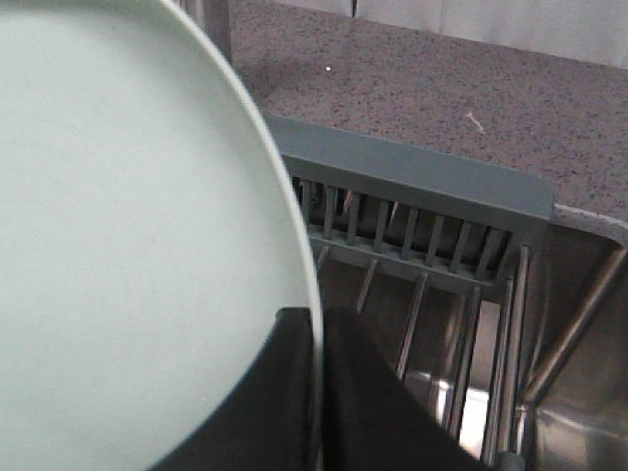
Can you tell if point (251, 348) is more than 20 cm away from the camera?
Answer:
no
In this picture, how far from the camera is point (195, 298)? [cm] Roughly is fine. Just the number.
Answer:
14
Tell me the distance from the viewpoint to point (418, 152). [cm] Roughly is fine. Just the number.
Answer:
39
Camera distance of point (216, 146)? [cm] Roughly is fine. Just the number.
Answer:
14
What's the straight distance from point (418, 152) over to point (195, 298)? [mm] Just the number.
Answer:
276
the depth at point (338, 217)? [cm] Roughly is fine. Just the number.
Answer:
42
